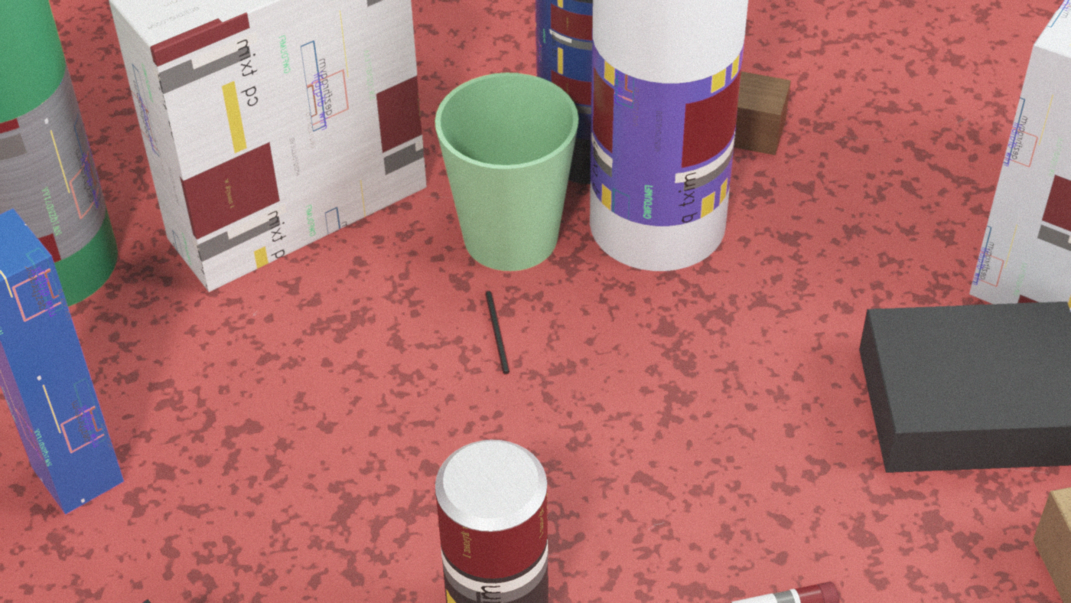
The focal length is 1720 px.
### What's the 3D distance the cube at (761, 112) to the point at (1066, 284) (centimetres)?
23.1 cm.

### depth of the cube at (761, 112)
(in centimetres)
113.2 cm.

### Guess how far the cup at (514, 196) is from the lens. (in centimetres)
102.6 cm.

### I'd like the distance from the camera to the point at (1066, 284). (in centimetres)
101.9 cm.

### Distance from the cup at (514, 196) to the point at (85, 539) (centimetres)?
31.5 cm.

